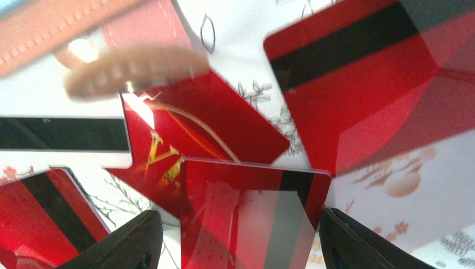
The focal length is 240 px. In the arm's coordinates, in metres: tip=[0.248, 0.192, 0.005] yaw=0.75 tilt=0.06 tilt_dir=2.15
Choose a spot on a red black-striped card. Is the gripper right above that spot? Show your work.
Red black-striped card: at (252, 202)
Going straight down, the gripper lands at: (243, 222)
Gap right in the picture ≈ 0.003 m
Gap up in the picture ≈ 0.011 m
Picture right, in the arm's axes = (cos(yaw), sin(yaw)) = (cos(0.75), sin(0.75)) = (0.732, 0.682)
Picture up, in the arm's axes = (-sin(yaw), cos(yaw)) = (-0.682, 0.732)
Move = gap right * picture right + gap up * picture up = 0.003 * (0.732, 0.682) + 0.011 * (-0.682, 0.732) = (-0.005, 0.010) m
New position = tip + move = (0.248, 0.192) + (-0.005, 0.010) = (0.243, 0.202) m
Length of the move = sqrt((-0.005)^2 + 0.010^2) = 0.011 m
Lined up (within 0.02 m)? 0.011 < 0.02, so yes
